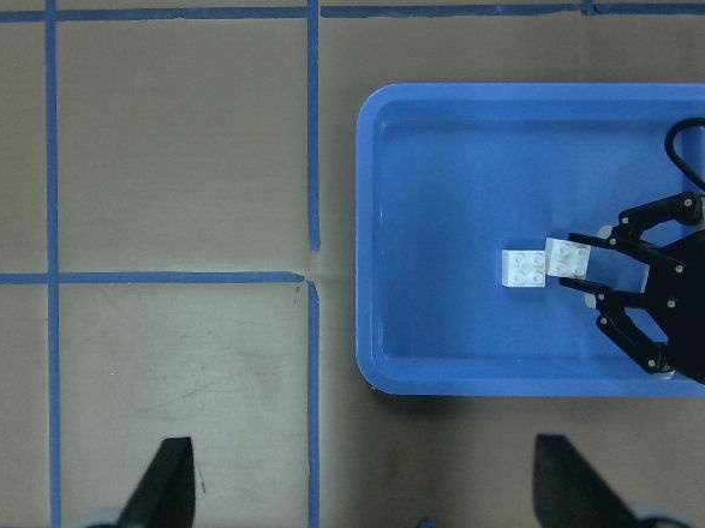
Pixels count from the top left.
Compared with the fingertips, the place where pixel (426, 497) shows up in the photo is lower.
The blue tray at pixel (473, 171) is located 381 millimetres from the end effector's fingertips.
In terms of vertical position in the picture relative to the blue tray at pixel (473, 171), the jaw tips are further down.
